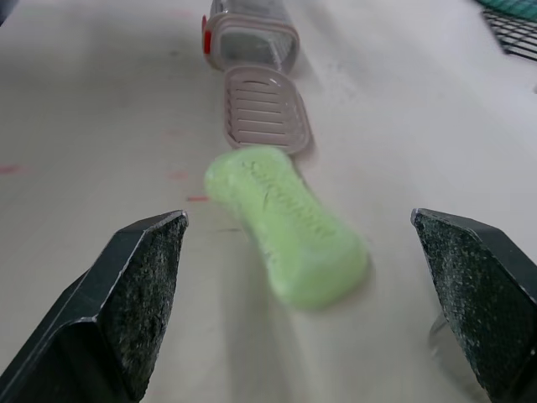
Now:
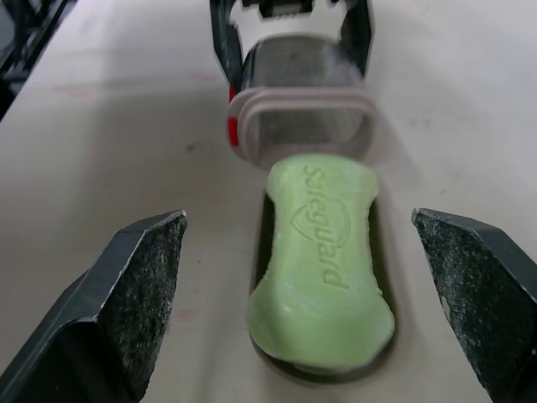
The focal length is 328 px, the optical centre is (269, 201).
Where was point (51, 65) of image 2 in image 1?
out of view
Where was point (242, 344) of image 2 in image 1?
[207, 157]
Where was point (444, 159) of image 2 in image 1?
[345, 96]
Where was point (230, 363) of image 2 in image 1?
[200, 164]
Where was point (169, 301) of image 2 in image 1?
on the gripper
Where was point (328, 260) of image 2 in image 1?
moved
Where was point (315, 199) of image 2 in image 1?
moved
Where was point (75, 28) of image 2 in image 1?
out of view
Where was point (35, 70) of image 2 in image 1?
out of view
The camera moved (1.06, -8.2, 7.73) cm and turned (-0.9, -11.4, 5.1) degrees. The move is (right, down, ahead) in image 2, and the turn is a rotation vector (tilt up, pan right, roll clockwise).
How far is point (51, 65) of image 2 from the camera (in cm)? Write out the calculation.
In image 1: out of view, so can't triangulate
Depth ~ 26.2 cm
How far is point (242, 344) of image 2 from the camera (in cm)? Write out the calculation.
In image 1: (207, 157)
Lens distortion: small
Without the rotation = (207, 157) rotated by (0.9, 11.4, -5.1) degrees = (269, 155)
Shift in y = 155 - 344 = -189 px
Pixels from centre = 155 - 201 = -46 px
Depth = (focal length * move down - pixels from centre * move ahead) / shift = (328 * (-8.2) - (-46) * 7.73) / (-189) = (-2689.6 - (-355.58)) / (-189) = -2334.02 / (-189) = 12.3 cm
